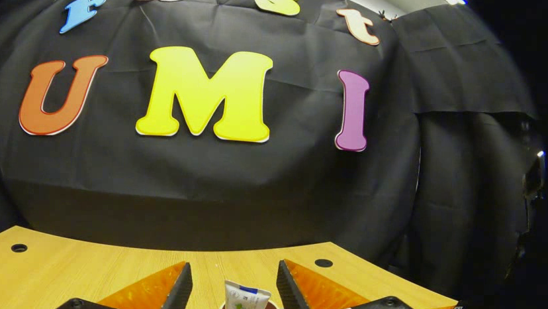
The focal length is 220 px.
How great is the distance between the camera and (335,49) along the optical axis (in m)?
0.651

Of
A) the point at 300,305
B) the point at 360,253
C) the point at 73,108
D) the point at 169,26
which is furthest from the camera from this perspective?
the point at 360,253

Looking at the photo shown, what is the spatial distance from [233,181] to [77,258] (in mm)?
470

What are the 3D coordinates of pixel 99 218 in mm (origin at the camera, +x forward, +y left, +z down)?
(375, 434, 174)

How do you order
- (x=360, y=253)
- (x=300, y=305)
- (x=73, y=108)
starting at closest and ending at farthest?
1. (x=300, y=305)
2. (x=73, y=108)
3. (x=360, y=253)

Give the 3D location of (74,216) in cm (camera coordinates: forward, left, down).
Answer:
(34.1, 51.0, 16.8)

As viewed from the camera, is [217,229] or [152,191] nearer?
[152,191]

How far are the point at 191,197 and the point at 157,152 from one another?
0.150 metres

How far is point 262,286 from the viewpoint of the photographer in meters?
0.372

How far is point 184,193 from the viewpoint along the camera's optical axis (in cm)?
47.0

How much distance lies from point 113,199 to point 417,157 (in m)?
1.046

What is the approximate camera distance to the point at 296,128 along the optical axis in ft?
1.954

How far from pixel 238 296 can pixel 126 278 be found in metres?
0.317

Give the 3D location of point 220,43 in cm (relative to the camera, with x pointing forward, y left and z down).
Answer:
(53.5, 14.0, -37.9)

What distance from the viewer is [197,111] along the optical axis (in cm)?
50.0

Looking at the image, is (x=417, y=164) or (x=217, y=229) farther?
(x=417, y=164)

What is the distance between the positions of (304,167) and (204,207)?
0.978 feet

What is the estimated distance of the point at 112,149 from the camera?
15.96 inches

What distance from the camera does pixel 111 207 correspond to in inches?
15.35

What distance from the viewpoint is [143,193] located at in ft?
1.401

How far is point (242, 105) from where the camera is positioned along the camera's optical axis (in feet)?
1.781

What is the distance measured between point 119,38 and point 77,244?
27.70 inches

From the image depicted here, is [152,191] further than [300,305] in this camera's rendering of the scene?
Yes
